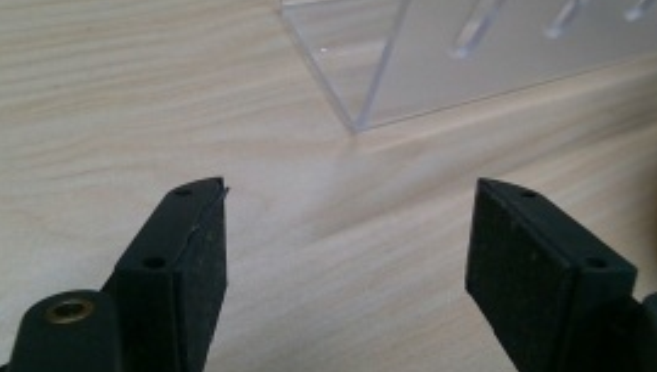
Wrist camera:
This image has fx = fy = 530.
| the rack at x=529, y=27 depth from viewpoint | 16.9 centimetres |
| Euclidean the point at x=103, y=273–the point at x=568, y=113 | 17.1 centimetres |
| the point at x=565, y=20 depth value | 17.5 centimetres |
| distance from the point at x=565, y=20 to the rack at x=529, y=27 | 1.6 centimetres |
